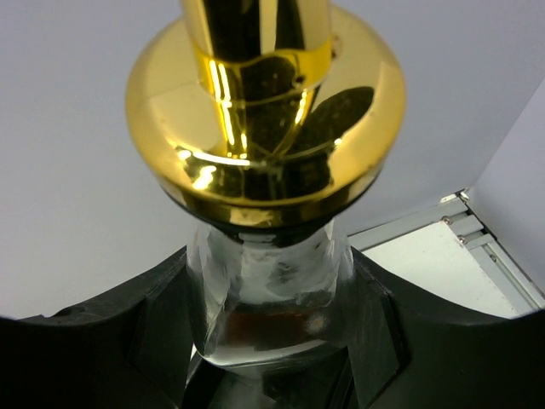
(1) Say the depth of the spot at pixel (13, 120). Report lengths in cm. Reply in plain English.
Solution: I'd estimate 17.1 cm.
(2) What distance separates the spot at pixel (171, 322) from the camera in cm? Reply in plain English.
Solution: Somewhere near 10.3 cm.
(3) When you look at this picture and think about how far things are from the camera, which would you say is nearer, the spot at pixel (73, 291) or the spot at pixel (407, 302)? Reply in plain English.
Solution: Looks like the spot at pixel (407, 302).
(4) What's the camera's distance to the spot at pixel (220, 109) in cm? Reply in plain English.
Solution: Estimated at 6.4 cm.
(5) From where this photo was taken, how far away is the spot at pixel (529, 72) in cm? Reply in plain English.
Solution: About 29.2 cm from the camera.
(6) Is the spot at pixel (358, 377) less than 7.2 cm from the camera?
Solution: No
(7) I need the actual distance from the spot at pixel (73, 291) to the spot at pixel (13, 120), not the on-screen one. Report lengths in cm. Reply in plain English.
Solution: Estimated: 20.1 cm.
